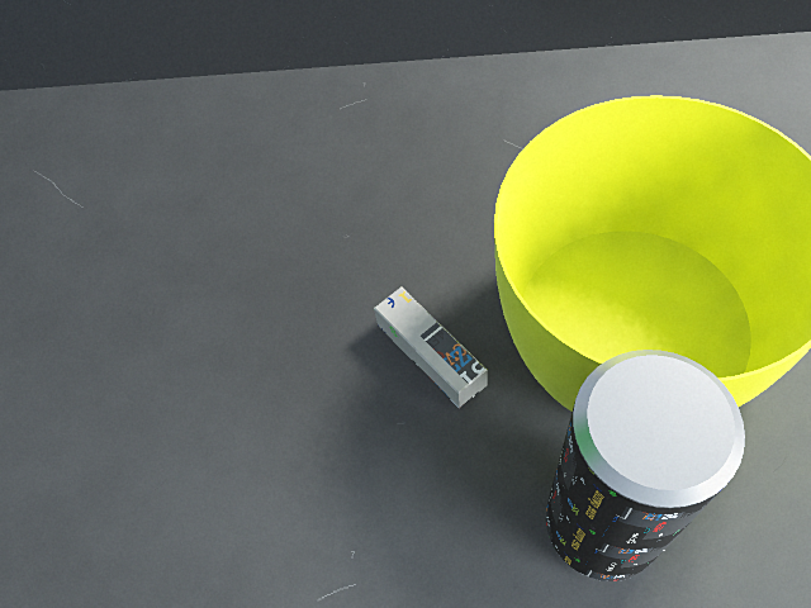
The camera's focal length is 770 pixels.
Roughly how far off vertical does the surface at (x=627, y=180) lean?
Roughly 10 degrees
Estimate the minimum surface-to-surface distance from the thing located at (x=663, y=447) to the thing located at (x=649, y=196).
Roughly 0.6 cm
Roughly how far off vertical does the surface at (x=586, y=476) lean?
Roughly 0 degrees
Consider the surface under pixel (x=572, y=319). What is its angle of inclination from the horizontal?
Roughly 0 degrees
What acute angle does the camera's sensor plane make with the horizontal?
Roughly 30 degrees
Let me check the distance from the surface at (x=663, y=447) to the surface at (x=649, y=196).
Roughly 21.0 cm
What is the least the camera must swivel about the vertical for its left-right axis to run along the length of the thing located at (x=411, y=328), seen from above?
Roughly 50 degrees
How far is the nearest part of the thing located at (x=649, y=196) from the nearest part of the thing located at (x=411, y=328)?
Roughly 1.8 cm
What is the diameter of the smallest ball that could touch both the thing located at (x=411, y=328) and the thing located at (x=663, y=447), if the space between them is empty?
Roughly 6.0 cm
